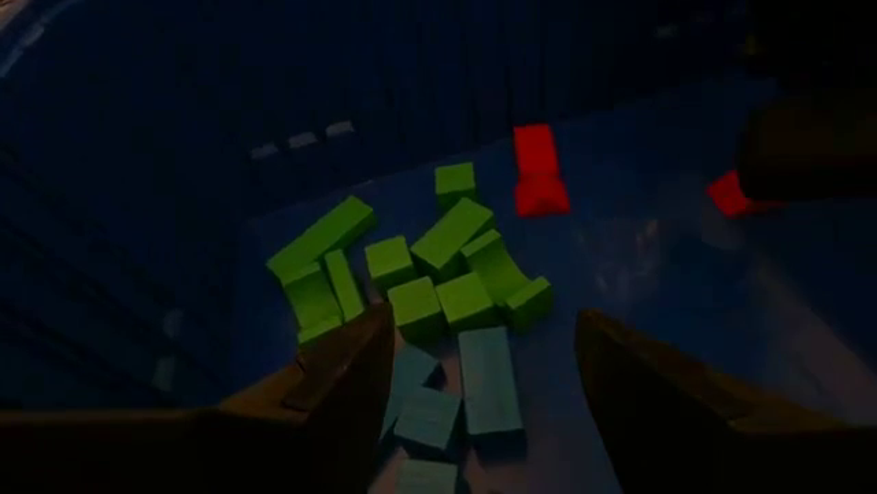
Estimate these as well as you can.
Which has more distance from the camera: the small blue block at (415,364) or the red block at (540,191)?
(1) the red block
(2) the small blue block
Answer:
1
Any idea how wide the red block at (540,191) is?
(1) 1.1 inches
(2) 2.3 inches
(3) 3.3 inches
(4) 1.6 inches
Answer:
4
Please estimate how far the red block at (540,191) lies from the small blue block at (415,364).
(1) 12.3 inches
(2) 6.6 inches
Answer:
2
